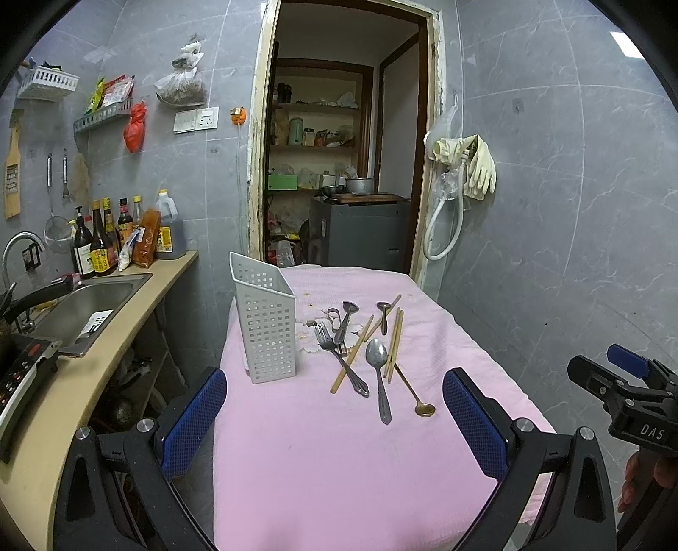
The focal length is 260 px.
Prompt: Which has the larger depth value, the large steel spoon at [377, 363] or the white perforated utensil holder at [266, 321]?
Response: The large steel spoon is further away.

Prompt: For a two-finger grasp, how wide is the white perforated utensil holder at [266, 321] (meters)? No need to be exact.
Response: 0.07 m or so.

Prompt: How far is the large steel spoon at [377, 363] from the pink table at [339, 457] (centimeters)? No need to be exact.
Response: Roughly 18 cm.

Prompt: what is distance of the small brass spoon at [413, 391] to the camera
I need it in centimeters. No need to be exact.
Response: Roughly 36 cm.

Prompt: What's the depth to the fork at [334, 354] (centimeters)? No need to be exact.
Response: Depth: 43 cm.

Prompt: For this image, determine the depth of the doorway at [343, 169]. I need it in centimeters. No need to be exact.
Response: It's 206 cm away.

